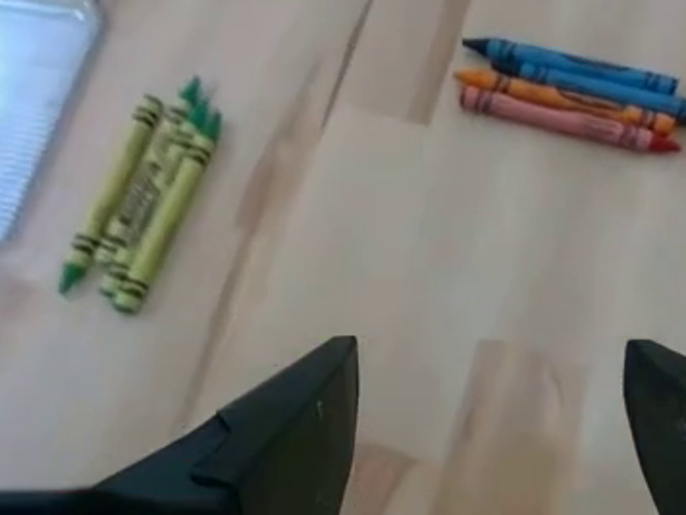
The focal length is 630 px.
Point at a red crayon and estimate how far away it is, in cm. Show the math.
Pixel: (582, 126)
Opposite edges: (462, 97), (679, 149)
Span in pixels = √((679 - 462)² + (149 - 97)²) = 223 px
Physical span ≈ 9.0 cm
Distance from the camera = focal length × physical span / span in pixels = 630 × 9.0 / 223 = 25.4 cm
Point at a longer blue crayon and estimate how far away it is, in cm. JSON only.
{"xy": [501, 51], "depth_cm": 26.4}
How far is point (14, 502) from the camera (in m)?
0.035
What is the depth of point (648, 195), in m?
0.247
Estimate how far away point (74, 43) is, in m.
0.292
